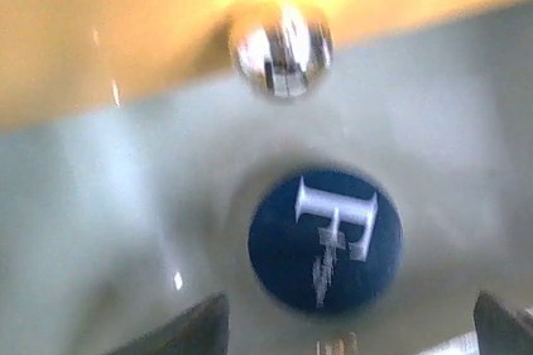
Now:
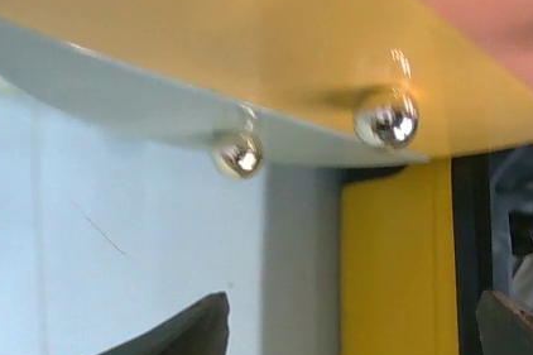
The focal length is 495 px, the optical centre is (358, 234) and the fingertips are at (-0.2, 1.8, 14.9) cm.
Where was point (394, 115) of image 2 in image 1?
[272, 43]
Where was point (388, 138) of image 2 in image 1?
[284, 81]
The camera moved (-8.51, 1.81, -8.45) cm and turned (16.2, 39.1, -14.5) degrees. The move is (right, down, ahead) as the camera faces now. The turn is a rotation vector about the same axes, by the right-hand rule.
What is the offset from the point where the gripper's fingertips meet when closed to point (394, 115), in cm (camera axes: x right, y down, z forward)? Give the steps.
In image 1: (272, 43)
Lens distortion: small
Corrected for the turn = (272, 43) rotated by (-16.2, -39.1, 14.5) degrees = (-109, 78)
Parallax in x = -109 − 394 = -503 px
Pixels from centre = -109 − 358 = -467 px
Depth = (focal length × move right − pixels from centre × move ahead) ÷ parallax = (495 × (-8.51) − (-467) × (-8.45)) ÷ (-503) = (-4212.45 − 3946.15) ÷ (-503) = -8158.6 ÷ (-503) = 16.2 cm
Right of the camera = (x − centre x) × depth ÷ focal length = (394 − 358) × 16.2 ÷ 495 = 1.2 cm
Down from the camera = (y − centre y) × depth ÷ focal length = (115 − 234) × 16.2 ÷ 495 = -3.9 cm
Offset = (right, down, depth) − fingertips = (1.2, -3.9, 16.2) − (-0.2, 1.8, 14.9) = (1.4, -5.7, 1.3) cm
Between the fingers? no
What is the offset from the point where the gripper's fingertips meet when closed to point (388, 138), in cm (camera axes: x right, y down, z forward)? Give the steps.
In image 1: (284, 81)
Lens distortion: small
Corrected for the turn = (284, 81) rotated by (-16.2, -39.1, 14.5) degrees = (-111, 128)
Parallax in x = -111 − 388 = -499 px
Pixels from centre = -111 − 358 = -469 px
Depth = (focal length × move right − pixels from centre × move ahead) ÷ parallax = (495 × (-8.51) − (-469) × (-8.45)) ÷ (-499) = (-4212.45 − 3963.05) ÷ (-499) = -8175.5 ÷ (-499) = 16.4 cm
Right of the camera = (x − centre x) × depth ÷ focal length = (388 − 358) × 16.4 ÷ 495 = 1.0 cm
Down from the camera = (y − centre y) × depth ÷ focal length = (138 − 234) × 16.4 ÷ 495 = -3.2 cm
Offset = (right, down, depth) − fingertips = (1.0, -3.2, 16.4) − (-0.2, 1.8, 14.9) = (1.2, -5.0, 1.5) cm
Between the fingers? no
